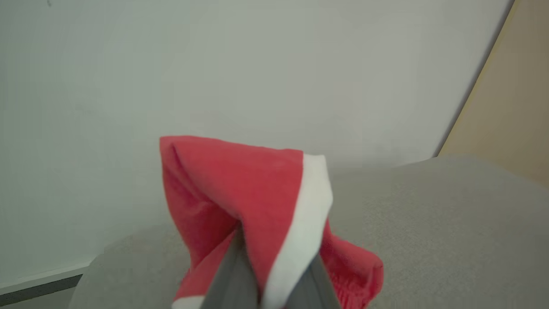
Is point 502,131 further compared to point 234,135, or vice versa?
point 502,131

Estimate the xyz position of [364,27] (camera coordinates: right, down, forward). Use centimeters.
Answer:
(20.3, -28.9, 51.3)

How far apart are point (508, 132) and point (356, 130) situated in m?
0.678

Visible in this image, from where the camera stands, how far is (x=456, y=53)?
681 millimetres

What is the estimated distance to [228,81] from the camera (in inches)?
17.48

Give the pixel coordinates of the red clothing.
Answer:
(240, 188)

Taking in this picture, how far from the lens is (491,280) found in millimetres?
209

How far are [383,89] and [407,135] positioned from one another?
24.8cm

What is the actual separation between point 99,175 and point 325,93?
20.33 inches

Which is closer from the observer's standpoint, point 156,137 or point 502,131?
point 156,137

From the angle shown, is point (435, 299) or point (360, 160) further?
point (360, 160)

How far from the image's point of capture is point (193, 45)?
39.2 cm

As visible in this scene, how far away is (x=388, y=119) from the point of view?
0.689 metres

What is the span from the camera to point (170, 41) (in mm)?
375

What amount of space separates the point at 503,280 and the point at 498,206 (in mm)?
195

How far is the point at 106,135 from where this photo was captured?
0.390 m

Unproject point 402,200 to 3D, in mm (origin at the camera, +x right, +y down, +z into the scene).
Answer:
(208, 74, 347)

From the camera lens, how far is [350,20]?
49.2 cm
